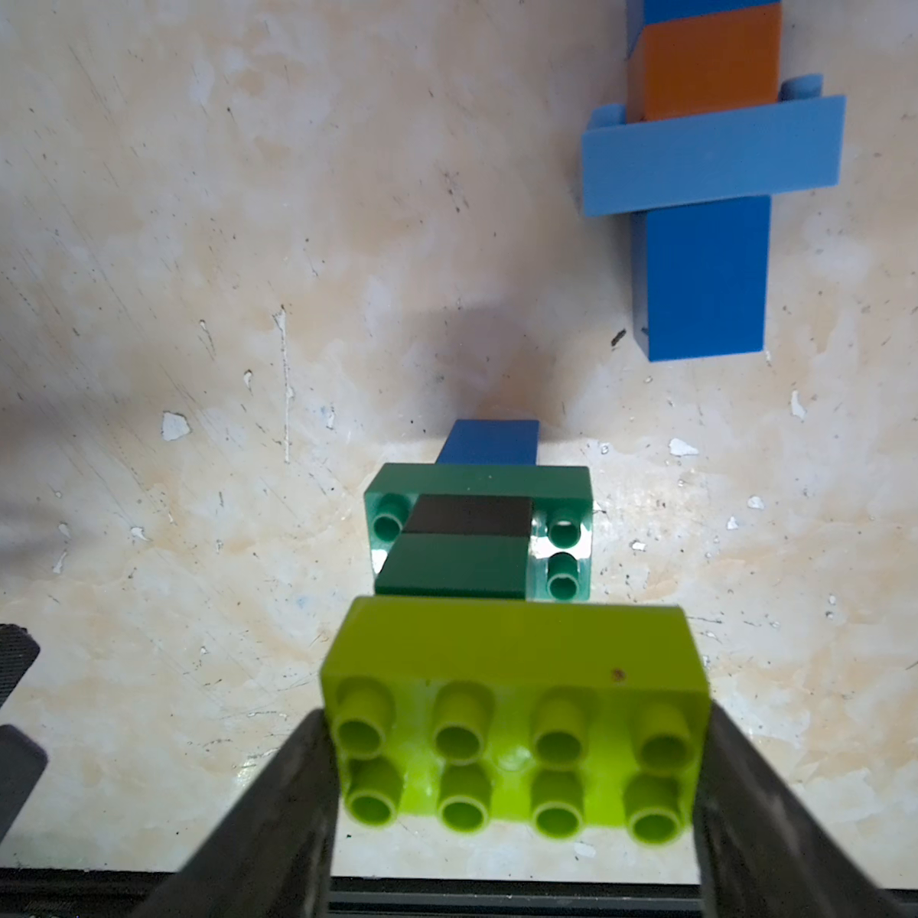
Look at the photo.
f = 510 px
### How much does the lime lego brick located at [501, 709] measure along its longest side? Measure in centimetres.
6.3 centimetres

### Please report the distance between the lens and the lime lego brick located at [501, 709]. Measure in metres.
0.084 metres

